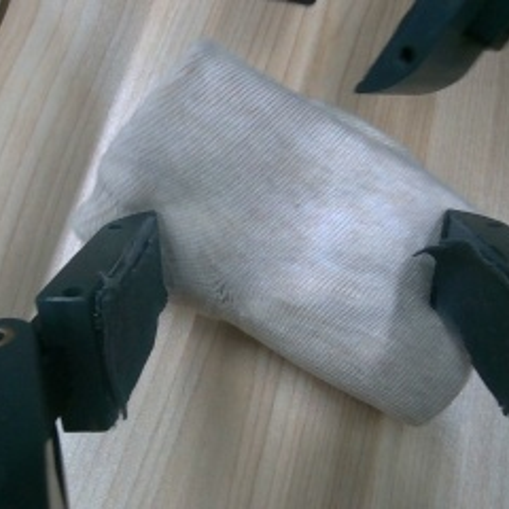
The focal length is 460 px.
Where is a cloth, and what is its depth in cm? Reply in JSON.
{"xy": [300, 206], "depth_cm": 9.7}
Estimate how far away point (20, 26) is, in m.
0.146
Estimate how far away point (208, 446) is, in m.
0.111
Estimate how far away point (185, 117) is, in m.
0.092
